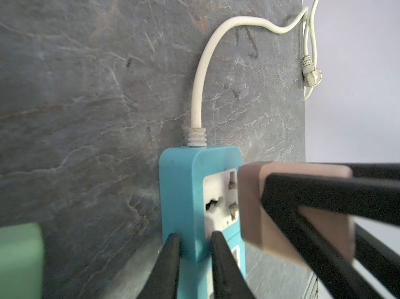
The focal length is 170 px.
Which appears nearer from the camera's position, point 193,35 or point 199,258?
point 199,258

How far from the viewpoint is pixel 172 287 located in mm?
61

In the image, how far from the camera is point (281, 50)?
10.28 inches

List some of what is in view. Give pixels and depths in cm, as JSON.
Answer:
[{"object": "blue power strip", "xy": [176, 186], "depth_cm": 9.3}]

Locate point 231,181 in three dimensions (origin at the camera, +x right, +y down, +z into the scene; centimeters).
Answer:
(2.0, 2.0, 11.1)

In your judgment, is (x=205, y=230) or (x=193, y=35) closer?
(x=205, y=230)

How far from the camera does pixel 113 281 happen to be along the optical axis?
0.286 ft

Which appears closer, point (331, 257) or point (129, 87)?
point (331, 257)

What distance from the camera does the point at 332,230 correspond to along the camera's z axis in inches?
2.56

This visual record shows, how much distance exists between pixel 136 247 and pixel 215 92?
122 mm

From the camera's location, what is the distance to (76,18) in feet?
0.243

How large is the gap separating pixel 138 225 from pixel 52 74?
0.082 m

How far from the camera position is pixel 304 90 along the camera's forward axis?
36.0 cm

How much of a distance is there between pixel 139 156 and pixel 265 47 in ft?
0.709

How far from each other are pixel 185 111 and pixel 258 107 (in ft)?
0.387

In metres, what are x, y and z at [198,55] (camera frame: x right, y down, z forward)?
(-0.001, -0.069, 0.131)

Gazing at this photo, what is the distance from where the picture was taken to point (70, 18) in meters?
0.072

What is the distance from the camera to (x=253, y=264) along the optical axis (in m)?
0.201
